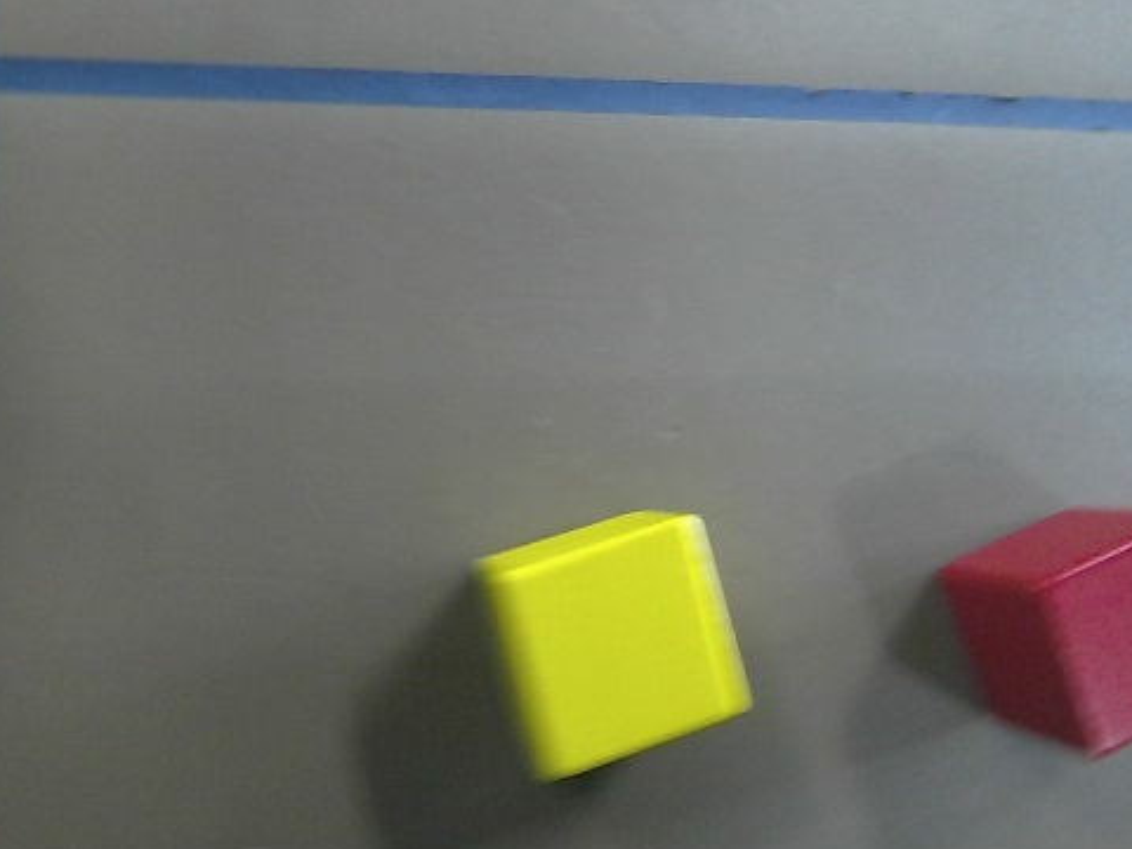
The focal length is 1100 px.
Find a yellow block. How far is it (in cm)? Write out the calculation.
Position in the image: (609, 611)
Opposite edges: (510, 669), (724, 610)
Apparent size = √((724 - 510)² + (669 - 610)²) = 222 px
Actual size ≈ 5.3 cm
Distance = focal length · actual size / apparent size = 1100 · 5.3 / 222 = 26.3 cm
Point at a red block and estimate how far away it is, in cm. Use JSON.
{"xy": [1097, 628], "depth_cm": 28.0}
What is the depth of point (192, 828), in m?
0.28
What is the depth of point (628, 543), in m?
0.26
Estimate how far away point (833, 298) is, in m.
0.32
